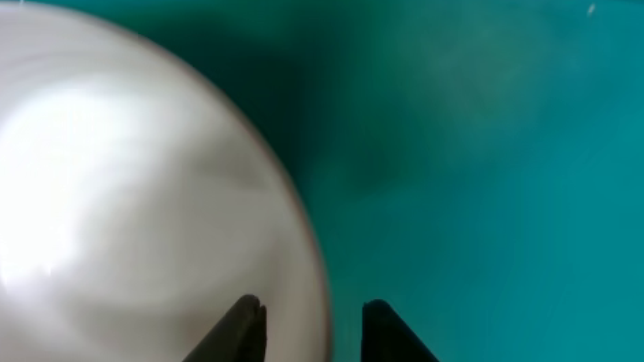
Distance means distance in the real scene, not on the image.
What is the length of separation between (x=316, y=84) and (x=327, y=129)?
0.01m

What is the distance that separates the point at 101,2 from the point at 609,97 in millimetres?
138

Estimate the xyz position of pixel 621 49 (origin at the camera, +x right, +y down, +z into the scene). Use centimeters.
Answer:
(7.6, -3.4, 11.2)

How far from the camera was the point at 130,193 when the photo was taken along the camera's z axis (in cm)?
11.3

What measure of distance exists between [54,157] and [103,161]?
0.01 metres

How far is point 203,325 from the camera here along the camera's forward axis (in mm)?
116

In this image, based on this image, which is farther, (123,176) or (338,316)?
(338,316)

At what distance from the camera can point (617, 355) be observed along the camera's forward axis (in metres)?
0.13

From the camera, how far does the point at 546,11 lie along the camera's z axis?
0.11m

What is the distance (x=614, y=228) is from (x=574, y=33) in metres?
0.05

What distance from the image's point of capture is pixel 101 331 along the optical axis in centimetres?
11.7

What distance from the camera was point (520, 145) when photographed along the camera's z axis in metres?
0.12

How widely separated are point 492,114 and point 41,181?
118mm

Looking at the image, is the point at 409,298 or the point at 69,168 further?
the point at 409,298

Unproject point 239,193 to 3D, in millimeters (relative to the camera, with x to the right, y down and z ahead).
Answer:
(-21, 3, 112)

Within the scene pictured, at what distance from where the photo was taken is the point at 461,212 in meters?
0.12

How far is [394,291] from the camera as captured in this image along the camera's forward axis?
5.17 inches

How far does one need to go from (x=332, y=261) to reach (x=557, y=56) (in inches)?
3.22

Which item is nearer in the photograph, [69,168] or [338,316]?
[69,168]

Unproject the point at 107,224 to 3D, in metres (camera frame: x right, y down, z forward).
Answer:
(-0.056, 0.011, 0.115)

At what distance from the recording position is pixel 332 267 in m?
0.13
